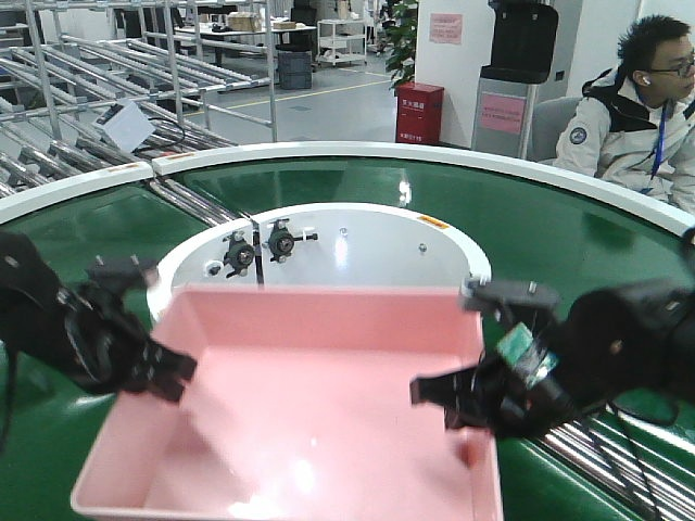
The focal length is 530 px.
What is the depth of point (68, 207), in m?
1.394
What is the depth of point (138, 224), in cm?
130.0
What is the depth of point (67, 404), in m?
0.463
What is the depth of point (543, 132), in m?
2.220
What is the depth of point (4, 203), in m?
1.278
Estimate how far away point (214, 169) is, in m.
1.659
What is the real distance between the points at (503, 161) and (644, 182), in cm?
71.5
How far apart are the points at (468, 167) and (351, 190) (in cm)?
40.9
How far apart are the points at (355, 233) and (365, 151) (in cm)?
54.3
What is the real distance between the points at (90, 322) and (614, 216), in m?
1.291
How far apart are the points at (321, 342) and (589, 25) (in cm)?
348.5
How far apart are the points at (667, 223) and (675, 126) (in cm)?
77.9
